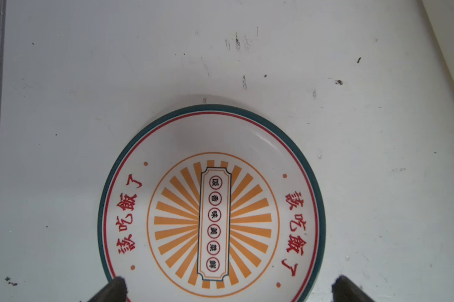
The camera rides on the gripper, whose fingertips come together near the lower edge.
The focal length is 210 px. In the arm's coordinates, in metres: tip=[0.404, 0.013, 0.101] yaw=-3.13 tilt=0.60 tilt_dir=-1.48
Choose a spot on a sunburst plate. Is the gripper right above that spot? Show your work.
Sunburst plate: pixel (212, 222)
Going straight down, the gripper lands at: (232, 243)
Offset right in the image ≈ -0.017 m
Offset up in the image ≈ 0.016 m
Image right, in the arm's axes = (cos(yaw), sin(yaw)) = (cos(-3.13), sin(-3.13)) = (-1.000, -0.012)
Image up, in the arm's axes = (-sin(yaw), cos(yaw)) = (0.012, -1.000)
Move = offset right × image right + offset up × image up = -0.017 × (-1.000, -0.012) + 0.016 × (0.012, -1.000) = (0.017, -0.016) m
New position = tip + move = (0.404, 0.013) + (0.017, -0.016) = (0.421, -0.003) m
Distance to move = √(0.017² + (-0.016)²) = 0.023 m
Lined up (within 0.02 m)? 0.023 ≥ 0.02, so no
